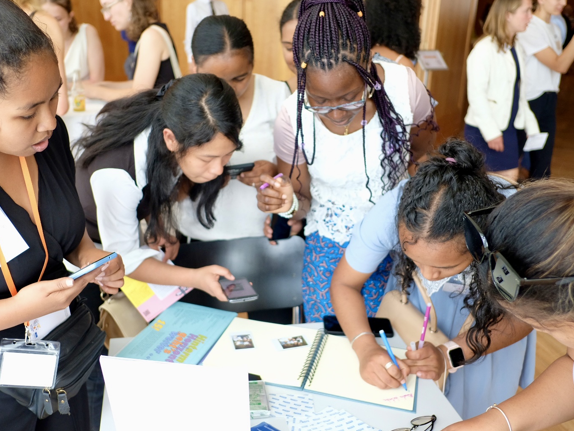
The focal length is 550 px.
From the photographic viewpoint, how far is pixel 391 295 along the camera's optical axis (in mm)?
1626

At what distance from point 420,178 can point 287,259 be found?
0.77 m

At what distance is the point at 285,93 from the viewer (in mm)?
2312

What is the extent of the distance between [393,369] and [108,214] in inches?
37.0

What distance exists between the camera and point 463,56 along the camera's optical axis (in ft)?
18.0

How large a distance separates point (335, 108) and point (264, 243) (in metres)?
0.61

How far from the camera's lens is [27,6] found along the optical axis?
266cm

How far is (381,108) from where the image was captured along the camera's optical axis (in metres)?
1.72

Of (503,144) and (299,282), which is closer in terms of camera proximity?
(299,282)

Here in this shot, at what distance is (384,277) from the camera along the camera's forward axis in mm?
1815

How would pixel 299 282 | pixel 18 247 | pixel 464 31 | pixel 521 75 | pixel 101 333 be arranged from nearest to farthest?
pixel 18 247 → pixel 101 333 → pixel 299 282 → pixel 521 75 → pixel 464 31

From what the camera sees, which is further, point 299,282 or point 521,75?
point 521,75

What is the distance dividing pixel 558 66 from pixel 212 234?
3205mm

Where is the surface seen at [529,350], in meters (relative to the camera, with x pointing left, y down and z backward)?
(-0.73, 0.41, -1.69)

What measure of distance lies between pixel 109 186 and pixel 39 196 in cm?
50

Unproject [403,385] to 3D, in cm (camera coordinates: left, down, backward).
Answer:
(-28, 41, -136)

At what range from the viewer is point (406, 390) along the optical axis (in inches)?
52.8

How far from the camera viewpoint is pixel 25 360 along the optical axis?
104 centimetres

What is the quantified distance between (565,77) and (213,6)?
8.41 metres

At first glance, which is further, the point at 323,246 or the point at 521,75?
the point at 521,75

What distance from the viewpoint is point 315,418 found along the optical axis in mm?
1233

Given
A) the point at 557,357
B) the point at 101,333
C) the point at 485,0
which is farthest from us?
the point at 485,0

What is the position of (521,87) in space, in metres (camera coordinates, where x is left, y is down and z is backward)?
(-1.51, -0.82, -3.57)
